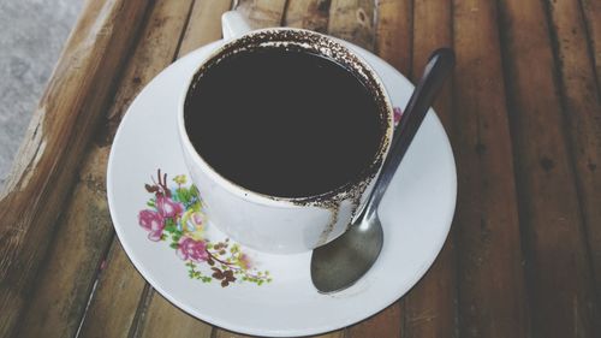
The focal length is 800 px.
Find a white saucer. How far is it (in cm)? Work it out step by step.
Position in the image: (287, 274)
Edges: (109, 202), (441, 245)
Apparent size = √((441 − 109)² + (245 − 202)²) = 335 px
Real size ≈ 13.7 cm
Distance from the camera = focal length × real size / apparent size = 800 × 13.7 / 335 = 32.7 cm
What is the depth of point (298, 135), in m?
0.32
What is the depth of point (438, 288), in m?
0.35
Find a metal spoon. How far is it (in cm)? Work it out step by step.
Position in the image: (367, 224)
Edges: (328, 291), (448, 48)
Apparent size = √((448 − 328)² + (291 − 48)²) = 271 px
Real size ≈ 11.1 cm
Distance from the camera = focal length × real size / apparent size = 800 × 11.1 / 271 = 32.8 cm
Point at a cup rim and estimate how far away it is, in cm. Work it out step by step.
Position in the image: (280, 199)
Edges: (179, 134), (393, 117)
Apparent size = √((393 − 179)² + (134 − 117)²) = 215 px
Real size ≈ 8.0 cm
Distance from the camera = focal length × real size / apparent size = 800 × 8.0 / 215 = 29.8 cm
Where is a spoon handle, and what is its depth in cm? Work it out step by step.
Position in the image: (411, 120)
Edges: (366, 215), (447, 48)
Apparent size = √((447 − 366)² + (215 − 48)²) = 186 px
Real size ≈ 7.0 cm
Distance from the camera = focal length × real size / apparent size = 800 × 7.0 / 186 = 30.1 cm
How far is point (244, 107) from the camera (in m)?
0.33
